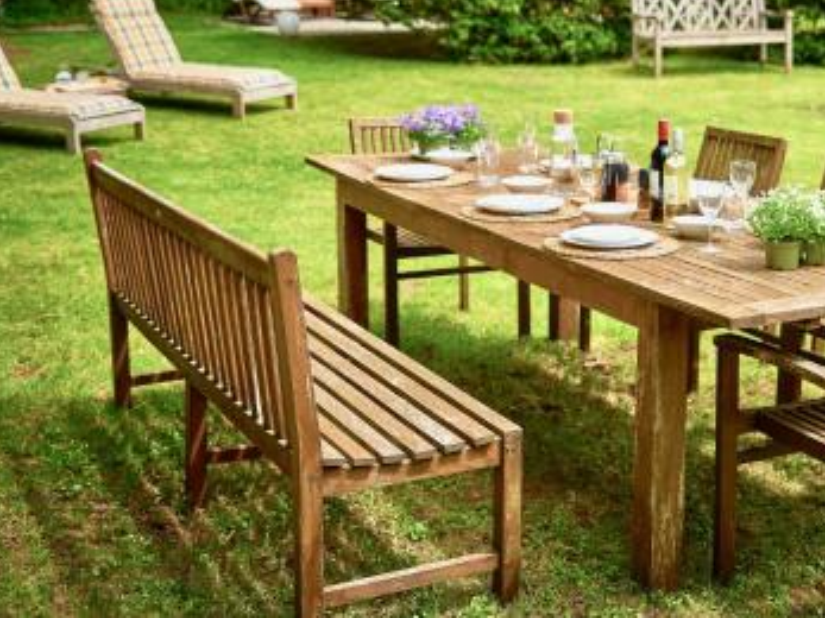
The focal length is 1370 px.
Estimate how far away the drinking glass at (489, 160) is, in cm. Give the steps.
Opposite edges: (487, 138), (487, 189)
Actual size ≈ 19.3 cm
Size in the image = 189 - 138 = 51 px
Distance = focal length · actual size / size in the image = 1370 · 19.3 / 51 = 518.5 cm
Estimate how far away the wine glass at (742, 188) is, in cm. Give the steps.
Opposite edges: (742, 159), (742, 217)
Actual size ≈ 18.1 cm
Size in the image = 217 - 159 = 58 px
Distance = focal length · actual size / size in the image = 1370 · 18.1 / 58 = 427.5 cm
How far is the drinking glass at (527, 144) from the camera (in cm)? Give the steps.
Opposite edges: (527, 122), (528, 173)
Actual size ≈ 19.7 cm
Size in the image = √((528 - 527)² + (173 - 122)²) = 51 px
Distance = focal length · actual size / size in the image = 1370 · 19.7 / 51 = 529.2 cm
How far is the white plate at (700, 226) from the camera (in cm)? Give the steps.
Opposite edges: (669, 225), (725, 230)
Actual size ≈ 17.2 cm
Size in the image = √((725 - 669)² + (230 - 225)²) = 56 px
Distance = focal length · actual size / size in the image = 1370 · 17.2 / 56 = 420.8 cm
